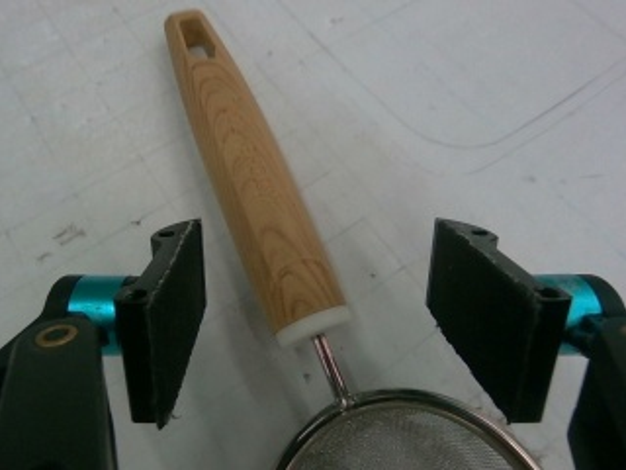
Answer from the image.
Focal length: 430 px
the depth at the small strainer at (265, 196)?
Around 10.9 centimetres

Checking: how far is pixel (257, 378) from my camera right now?
Around 11.3 centimetres

How far off is pixel (90, 83) from whoever took this picture?
Around 14.5 centimetres

Tell me if pixel (241, 335) is beyond 30 centimetres from the camera. (Y/N)
N

What's the depth of pixel (233, 145) in this frame?
Around 11.6 centimetres

What's the range from the camera to pixel (538, 386)?
Around 7.3 centimetres

